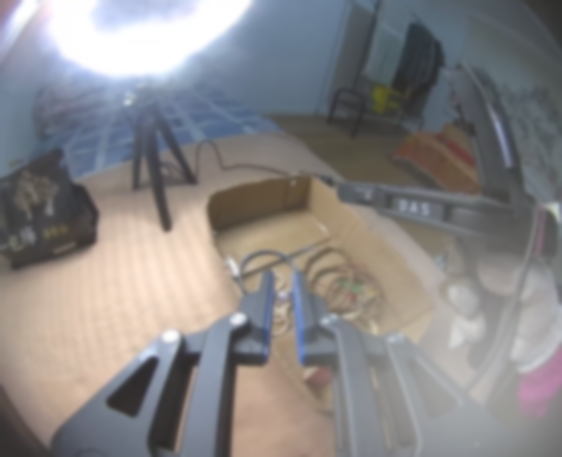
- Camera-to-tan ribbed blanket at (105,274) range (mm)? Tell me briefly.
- I'd say 202 mm.
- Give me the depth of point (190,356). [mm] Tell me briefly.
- Its depth is about 62 mm.
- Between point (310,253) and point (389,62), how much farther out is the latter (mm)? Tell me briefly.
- About 1082 mm further away.
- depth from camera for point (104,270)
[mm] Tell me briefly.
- About 206 mm from the camera.
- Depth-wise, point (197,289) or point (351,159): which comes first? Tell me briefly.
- point (197,289)
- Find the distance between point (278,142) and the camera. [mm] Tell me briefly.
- 532 mm or so.
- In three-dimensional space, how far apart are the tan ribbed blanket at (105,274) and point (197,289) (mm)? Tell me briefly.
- About 130 mm.
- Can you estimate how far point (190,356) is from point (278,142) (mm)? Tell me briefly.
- That's roughly 535 mm.
